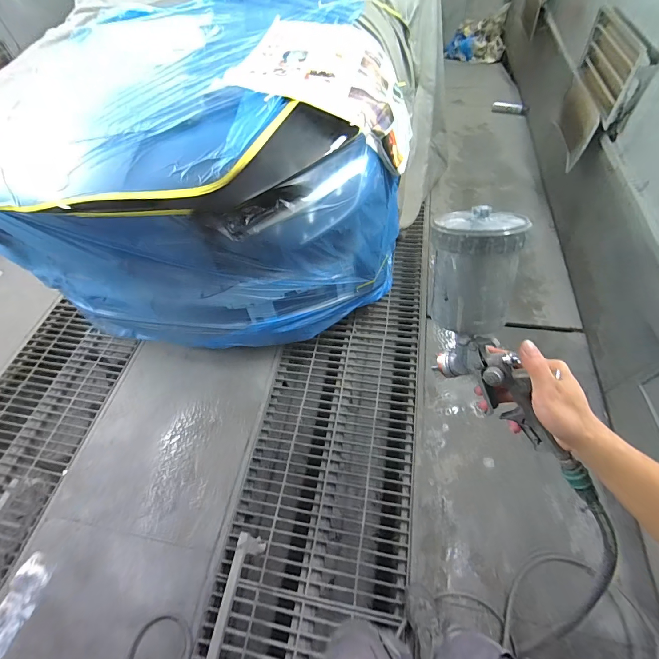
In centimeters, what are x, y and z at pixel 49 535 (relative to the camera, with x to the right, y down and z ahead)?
(-110.0, 80.9, 132.8)

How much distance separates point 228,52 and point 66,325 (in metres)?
1.677

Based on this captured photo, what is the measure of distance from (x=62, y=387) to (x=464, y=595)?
2.058 meters

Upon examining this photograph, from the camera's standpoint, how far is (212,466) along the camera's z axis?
1.468 metres

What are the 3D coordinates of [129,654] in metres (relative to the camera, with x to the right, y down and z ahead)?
(-0.650, 1.058, 1.102)

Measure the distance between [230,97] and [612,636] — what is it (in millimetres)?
2108

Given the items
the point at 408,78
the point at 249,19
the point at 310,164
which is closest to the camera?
the point at 310,164

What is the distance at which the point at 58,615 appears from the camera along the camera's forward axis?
116.2 centimetres

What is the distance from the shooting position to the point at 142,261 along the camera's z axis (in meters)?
1.209

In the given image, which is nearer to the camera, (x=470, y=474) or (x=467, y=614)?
(x=467, y=614)

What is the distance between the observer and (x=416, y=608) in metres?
1.118

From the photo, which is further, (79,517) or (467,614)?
(79,517)

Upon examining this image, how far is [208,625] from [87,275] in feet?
4.418

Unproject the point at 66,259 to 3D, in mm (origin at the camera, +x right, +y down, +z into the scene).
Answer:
(-990, -264, 1276)

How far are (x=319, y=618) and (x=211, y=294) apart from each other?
1221 mm

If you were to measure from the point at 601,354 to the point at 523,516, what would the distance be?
0.842 metres

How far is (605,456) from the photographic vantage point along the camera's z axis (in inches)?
14.04

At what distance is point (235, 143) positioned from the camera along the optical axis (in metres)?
0.970

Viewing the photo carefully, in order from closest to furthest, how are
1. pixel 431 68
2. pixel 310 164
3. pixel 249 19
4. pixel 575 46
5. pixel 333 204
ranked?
pixel 310 164
pixel 333 204
pixel 249 19
pixel 431 68
pixel 575 46

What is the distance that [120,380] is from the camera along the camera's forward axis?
1.752 metres

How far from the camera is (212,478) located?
144.2 cm

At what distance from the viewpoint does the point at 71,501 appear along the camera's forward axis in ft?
4.592

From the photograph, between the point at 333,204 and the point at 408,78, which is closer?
the point at 333,204
